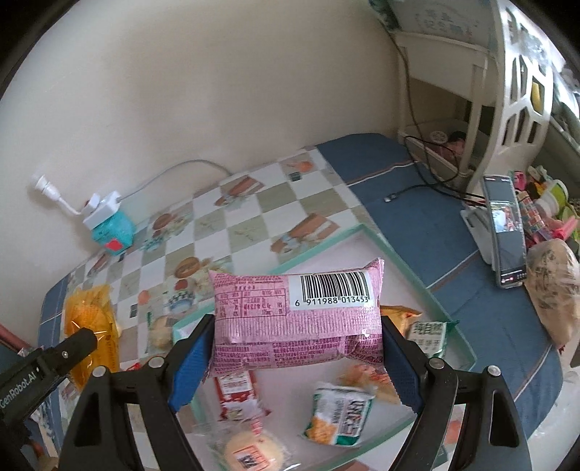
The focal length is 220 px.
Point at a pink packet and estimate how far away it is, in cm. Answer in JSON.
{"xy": [272, 321], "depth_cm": 8.8}
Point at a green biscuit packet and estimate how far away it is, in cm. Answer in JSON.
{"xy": [341, 409], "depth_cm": 16.1}
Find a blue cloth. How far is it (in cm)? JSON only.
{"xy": [423, 226], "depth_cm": 29.5}
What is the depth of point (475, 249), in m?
0.253
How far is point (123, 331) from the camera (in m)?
0.290
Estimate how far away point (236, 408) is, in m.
0.182
